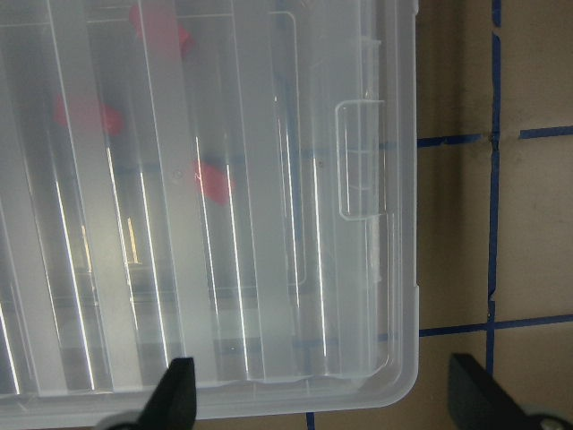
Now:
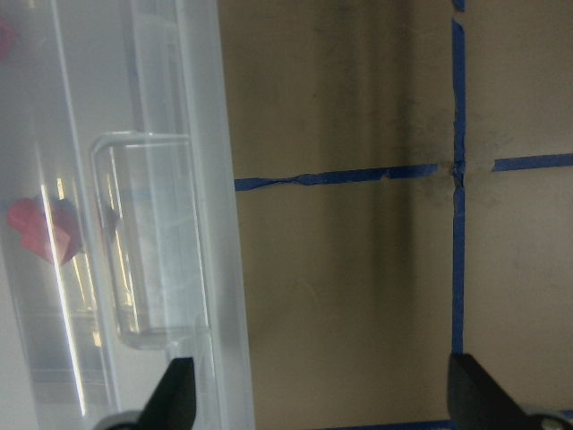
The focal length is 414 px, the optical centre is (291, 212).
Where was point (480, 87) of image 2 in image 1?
[510, 79]
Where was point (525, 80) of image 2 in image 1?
[541, 74]
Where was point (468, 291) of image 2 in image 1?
[501, 226]
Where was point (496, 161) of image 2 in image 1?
[521, 132]
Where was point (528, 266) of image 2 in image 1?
[543, 207]
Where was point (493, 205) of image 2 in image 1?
[519, 163]
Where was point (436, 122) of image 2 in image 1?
[480, 104]
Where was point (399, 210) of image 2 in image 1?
[453, 167]
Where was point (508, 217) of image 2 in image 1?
[529, 171]
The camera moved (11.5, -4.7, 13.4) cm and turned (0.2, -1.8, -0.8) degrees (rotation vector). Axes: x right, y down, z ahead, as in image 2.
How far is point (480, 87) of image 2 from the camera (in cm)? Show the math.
Match in image 1: (510, 79)
Lens distortion: small
Corrected for the turn = (510, 79) rotated by (-0.2, 1.8, 0.8) degrees = (529, 81)
Shift in x = 529 - 480 = 49 px
Pixels from centre = 529 - 291 = 238 px
Depth = (focal length * move right - pixels from centre * move ahead) / shift = (414 * 11.5 - 238 * 13.4) / 49 = (4761 - 3189.2) / 49 = 1571.8 / 49 = 32.1 cm
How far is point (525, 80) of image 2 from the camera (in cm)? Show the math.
Match in image 1: (541, 74)
Lens distortion: small
Corrected for the turn = (541, 74) rotated by (-0.2, 1.8, 0.8) degrees = (561, 77)
Shift in x = 561 - 525 = 36 px
Pixels from centre = 561 - 291 = 270 px
Depth = (focal length * move right - pixels from centre * move ahead) / shift = (414 * 11.5 - 270 * 13.4) / 36 = (4761 - 3618) / 36 = 1143 / 36 = 31.8 cm
